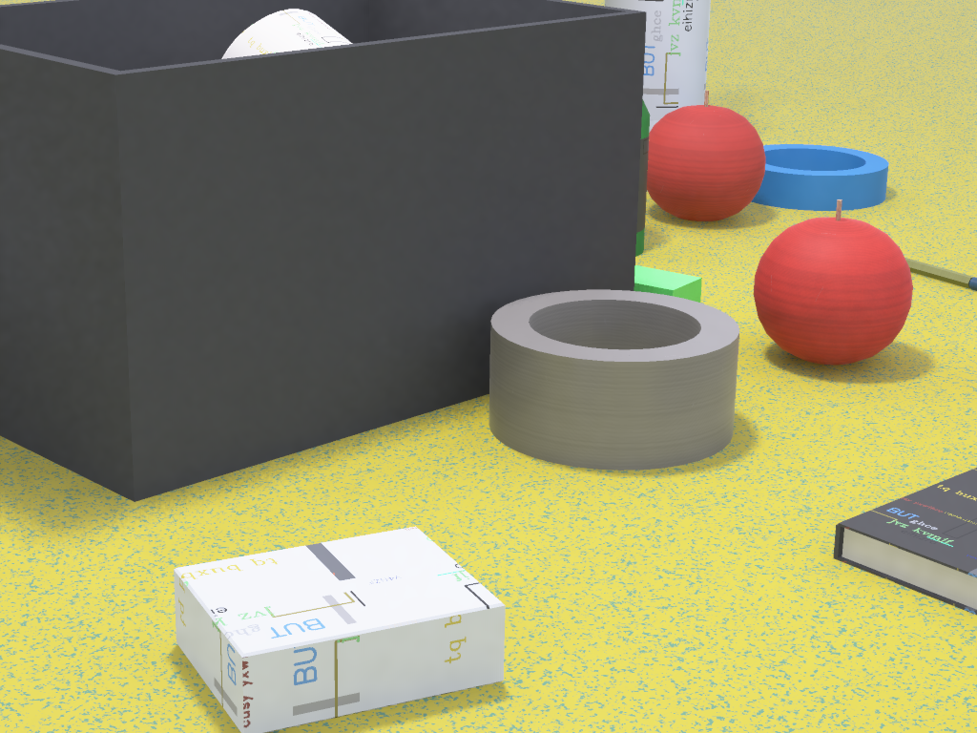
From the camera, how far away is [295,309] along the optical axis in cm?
77.2

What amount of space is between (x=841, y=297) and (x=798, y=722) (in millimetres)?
345

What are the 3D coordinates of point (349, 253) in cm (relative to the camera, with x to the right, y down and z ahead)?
(-5.9, -4.8, 78.6)

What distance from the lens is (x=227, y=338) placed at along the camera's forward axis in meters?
0.750

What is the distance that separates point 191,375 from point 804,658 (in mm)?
273

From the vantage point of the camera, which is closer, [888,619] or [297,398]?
[888,619]

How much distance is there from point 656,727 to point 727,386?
0.252m

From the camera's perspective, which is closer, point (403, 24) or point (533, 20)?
point (533, 20)

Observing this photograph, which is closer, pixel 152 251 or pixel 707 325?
pixel 152 251

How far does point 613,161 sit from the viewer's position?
89.3 cm

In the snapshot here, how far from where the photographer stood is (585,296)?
856 mm

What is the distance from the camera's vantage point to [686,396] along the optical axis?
0.776 m

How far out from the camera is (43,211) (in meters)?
0.739

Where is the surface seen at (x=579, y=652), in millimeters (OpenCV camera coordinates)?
(30, 96, 619)

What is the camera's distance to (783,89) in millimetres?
1704

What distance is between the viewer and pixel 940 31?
2102 mm

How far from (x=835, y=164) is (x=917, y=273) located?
9.58 inches
